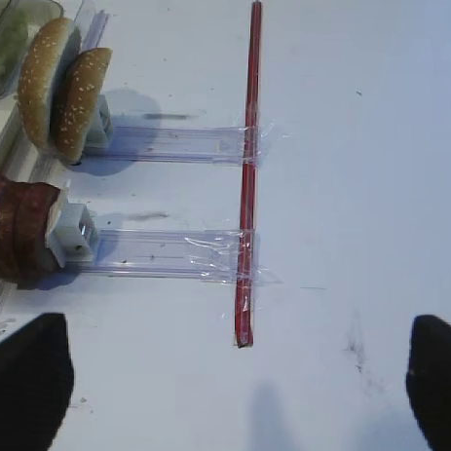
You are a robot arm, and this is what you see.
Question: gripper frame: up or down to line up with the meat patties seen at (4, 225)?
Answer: down

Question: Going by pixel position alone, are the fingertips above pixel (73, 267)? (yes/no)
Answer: no

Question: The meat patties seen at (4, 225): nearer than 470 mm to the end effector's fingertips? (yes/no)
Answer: yes

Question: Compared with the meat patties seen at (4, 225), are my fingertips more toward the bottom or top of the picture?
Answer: bottom

